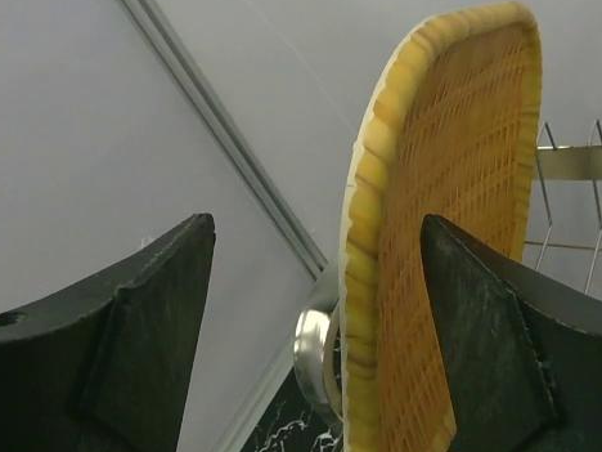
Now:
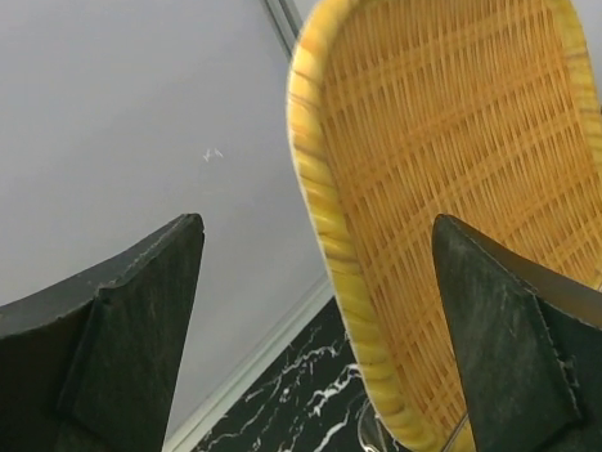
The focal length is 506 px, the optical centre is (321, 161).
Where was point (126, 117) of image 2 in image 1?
[51, 222]
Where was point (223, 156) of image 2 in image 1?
hidden
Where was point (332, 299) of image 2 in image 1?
[293, 369]
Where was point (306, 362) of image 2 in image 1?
[276, 441]
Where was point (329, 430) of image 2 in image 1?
out of view
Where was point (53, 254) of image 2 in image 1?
out of view
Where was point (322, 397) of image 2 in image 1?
out of view
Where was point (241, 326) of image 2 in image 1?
[203, 417]
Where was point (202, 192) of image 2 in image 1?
hidden
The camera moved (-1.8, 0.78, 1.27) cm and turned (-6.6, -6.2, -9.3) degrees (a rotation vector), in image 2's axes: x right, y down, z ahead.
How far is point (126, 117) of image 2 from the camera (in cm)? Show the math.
Same point in image 1: (51, 222)
Lens distortion: small
Without the rotation = (51, 222) rotated by (6.6, 6.2, 9.3) degrees = (117, 124)
Shift in x = 117 - 126 = -9 px, too small to triangulate
Depth ~ 60.2 cm
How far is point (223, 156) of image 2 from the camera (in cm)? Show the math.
Same point in image 1: hidden, so can't triangulate
Depth ~ 69.6 cm
